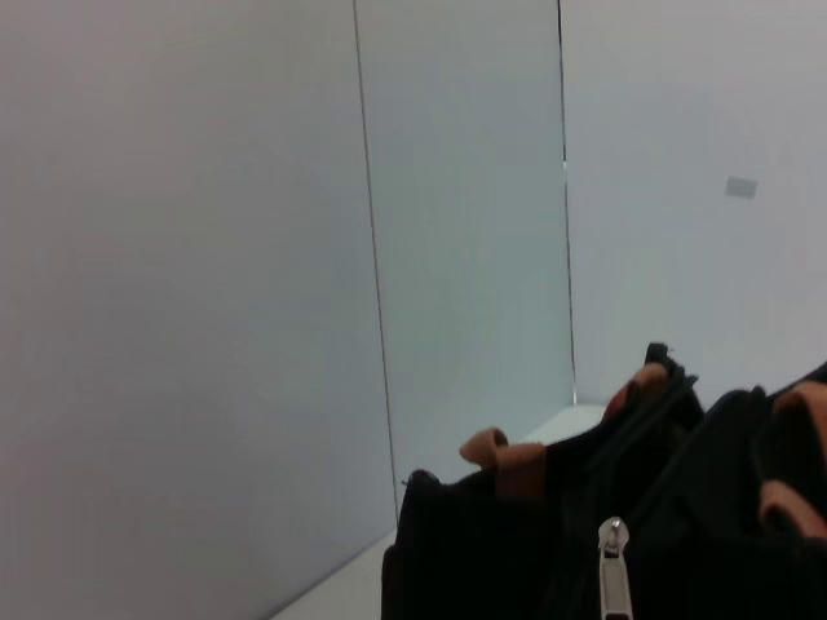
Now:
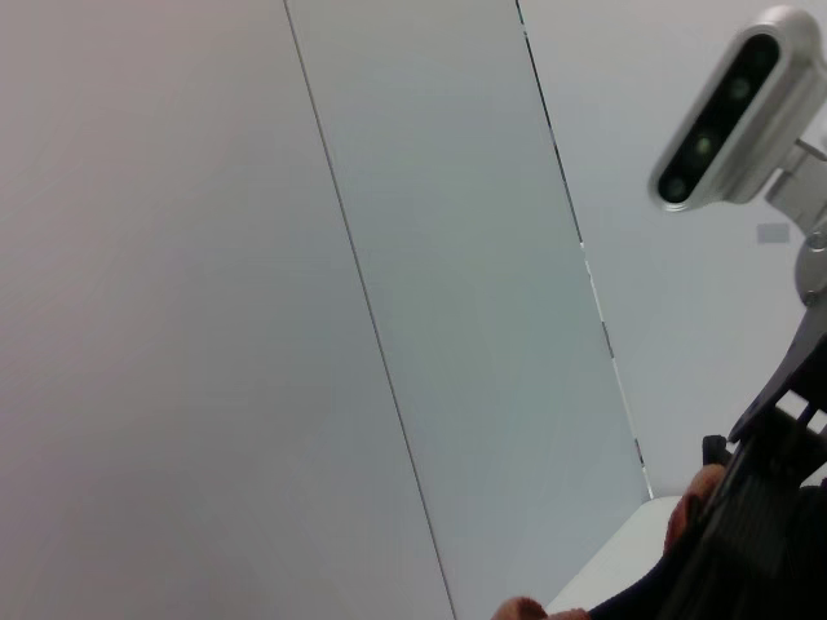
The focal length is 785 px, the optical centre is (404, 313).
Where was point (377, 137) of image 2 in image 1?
[410, 21]
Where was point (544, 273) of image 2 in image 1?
[529, 184]
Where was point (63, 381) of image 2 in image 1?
[109, 189]
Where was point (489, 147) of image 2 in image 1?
[505, 53]
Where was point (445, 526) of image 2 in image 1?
[399, 388]
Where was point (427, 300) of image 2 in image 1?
[423, 186]
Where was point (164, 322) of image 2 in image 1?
[199, 155]
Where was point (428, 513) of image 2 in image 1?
[388, 374]
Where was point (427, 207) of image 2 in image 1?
[440, 98]
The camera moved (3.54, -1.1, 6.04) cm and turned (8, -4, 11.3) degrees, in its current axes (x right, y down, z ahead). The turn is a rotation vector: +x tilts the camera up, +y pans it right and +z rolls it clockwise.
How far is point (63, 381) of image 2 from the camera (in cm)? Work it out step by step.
In image 1: (109, 189)
Lens distortion: small
Corrected for the turn = (109, 189) rotated by (-8, 4, -11.3) degrees = (164, 353)
Shift in x = 164 − 63 = 101 px
Pixels from centre = 164 − 404 = -240 px
Depth = (focal length × move right − pixels from centre × move ahead) ÷ shift = (785 × 3.54 − (-240) × 6.04) ÷ 101 = (2778.9 − (-1449.6)) ÷ 101 = 4228.5 ÷ 101 = 41.9 cm
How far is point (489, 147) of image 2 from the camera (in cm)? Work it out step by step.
In image 1: (505, 53)
Lens distortion: small
Corrected for the turn = (505, 53) rotated by (-8, 4, -11.3) degrees = (515, 148)
Shift in x = 515 − 489 = 26 px
Pixels from centre = 515 − 404 = 111 px
Depth = (focal length × move right − pixels from centre × move ahead) ÷ shift = (785 × 3.54 − 111 × 6.04) ÷ 26 = (2778.9 − 670.44) ÷ 26 = 2108.46 ÷ 26 = 81.1 cm
